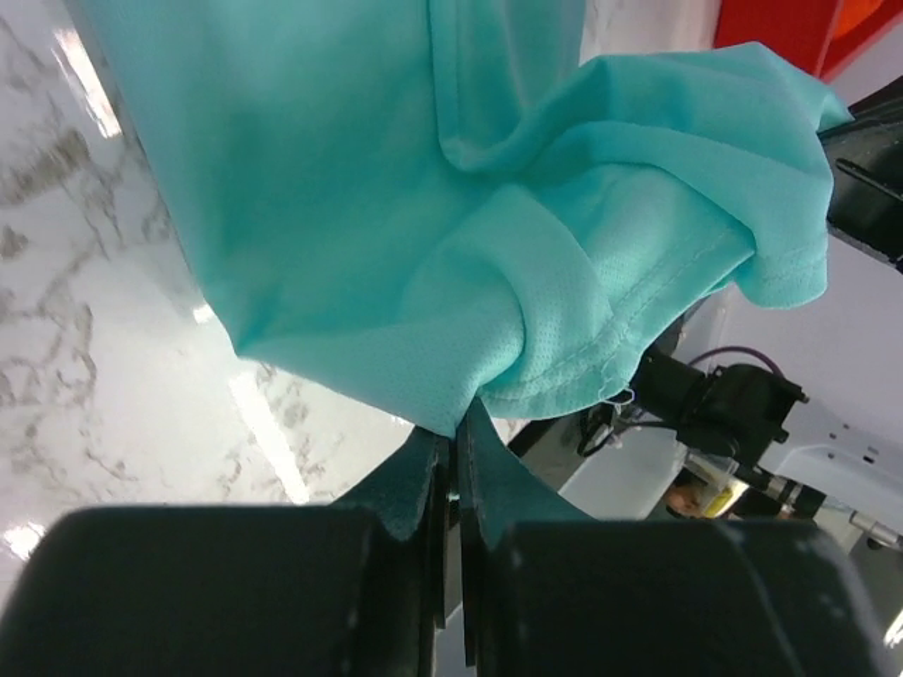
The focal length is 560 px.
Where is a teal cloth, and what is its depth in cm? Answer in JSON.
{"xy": [431, 215], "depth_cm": 23.3}
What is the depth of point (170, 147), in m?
0.159
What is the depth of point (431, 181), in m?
0.237
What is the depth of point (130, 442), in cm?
19.2
